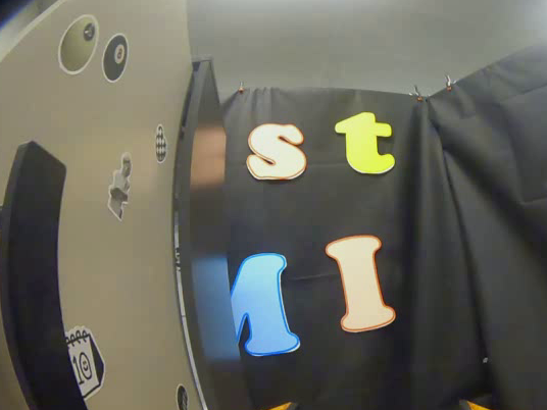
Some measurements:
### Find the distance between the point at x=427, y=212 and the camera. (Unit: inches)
Roughly 37.3 inches from the viewpoint.

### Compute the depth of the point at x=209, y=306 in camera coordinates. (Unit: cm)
Approximately 42.5 centimetres.

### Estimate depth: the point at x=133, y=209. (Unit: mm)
Its depth is about 260 millimetres.

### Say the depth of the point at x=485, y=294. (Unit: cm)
Maybe 71.9 centimetres.

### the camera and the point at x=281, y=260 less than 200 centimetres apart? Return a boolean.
true

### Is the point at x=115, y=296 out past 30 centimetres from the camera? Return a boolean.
false

